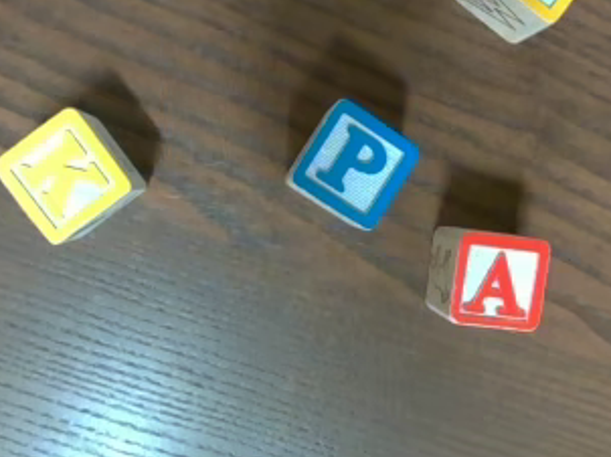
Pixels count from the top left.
Q1. width check, the blue-lettered cube @ (355, 164) vs 14 mm: is it wider
A1. yes

Q2. Estimate the camera's range to the yellow cube @ (67, 172). Use a full sentence.
A2. The yellow cube @ (67, 172) is at a depth of 193 mm.

Q3. Would you mind estimating how wide the yellow cube @ (67, 172) is? Use a full sentence.
A3. The yellow cube @ (67, 172) has a width of 33 mm.

